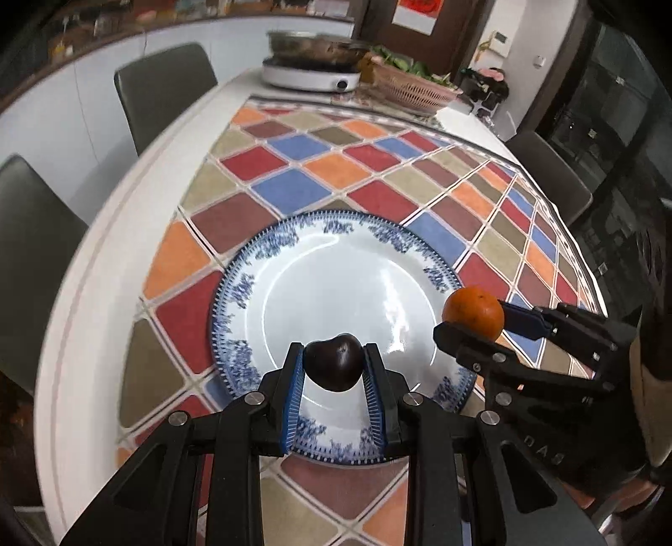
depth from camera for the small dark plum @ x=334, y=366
10.5 centimeters.
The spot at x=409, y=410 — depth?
7.3 centimeters.
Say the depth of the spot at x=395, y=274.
22.6 centimeters.
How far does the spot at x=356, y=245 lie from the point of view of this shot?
23.3 centimeters.
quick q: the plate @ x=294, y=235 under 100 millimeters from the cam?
No.
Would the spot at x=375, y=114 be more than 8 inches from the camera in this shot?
Yes.
